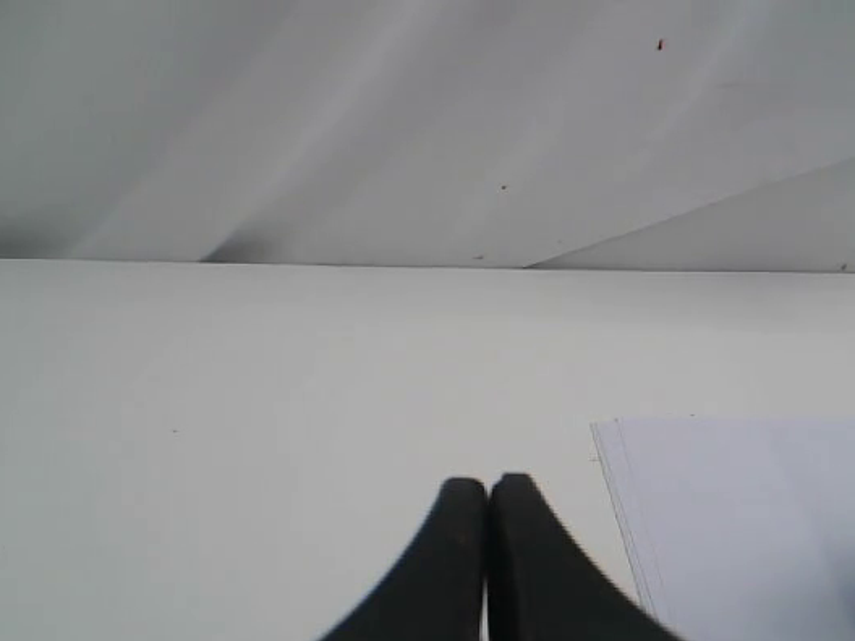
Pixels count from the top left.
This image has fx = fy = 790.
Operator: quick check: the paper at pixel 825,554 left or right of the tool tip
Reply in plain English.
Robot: Relative to the end effector, the paper at pixel 825,554 falls on the right.
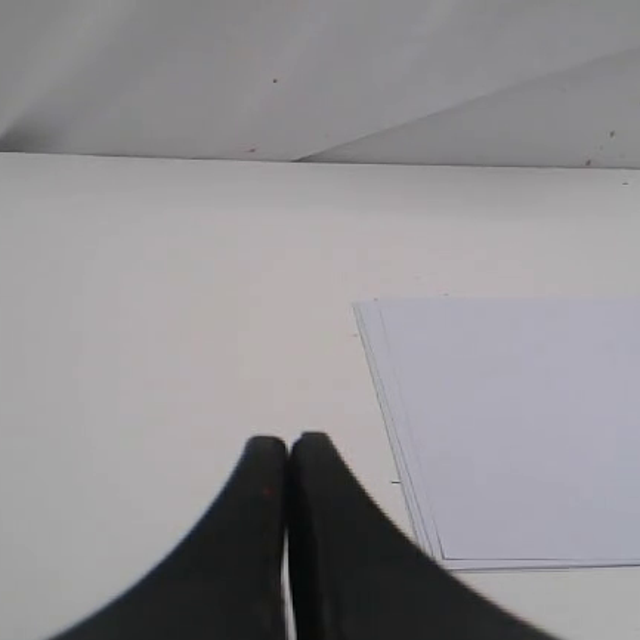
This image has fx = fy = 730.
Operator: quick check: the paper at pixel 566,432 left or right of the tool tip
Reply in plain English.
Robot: Relative to the end effector, the paper at pixel 566,432 falls on the right.
